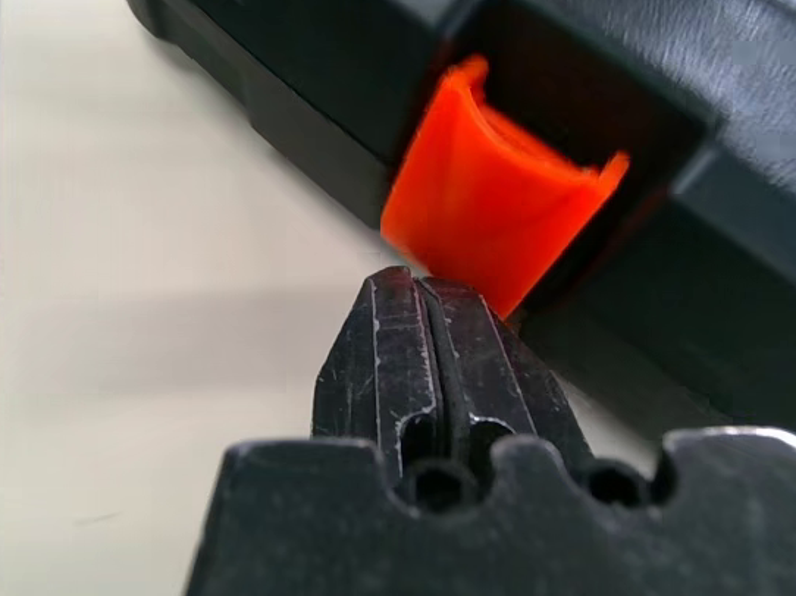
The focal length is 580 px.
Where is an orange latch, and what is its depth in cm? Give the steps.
Location: (498, 201)
Opposite edges: (412, 135), (572, 242)
Apparent size = √((572 - 412)² + (242 - 135)²) = 192 px
Physical size ≈ 2.7 cm
Distance = focal length · physical size / apparent size = 580 · 2.7 / 192 = 8.2 cm
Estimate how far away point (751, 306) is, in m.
0.07
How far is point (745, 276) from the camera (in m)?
0.07
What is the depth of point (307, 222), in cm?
13.4
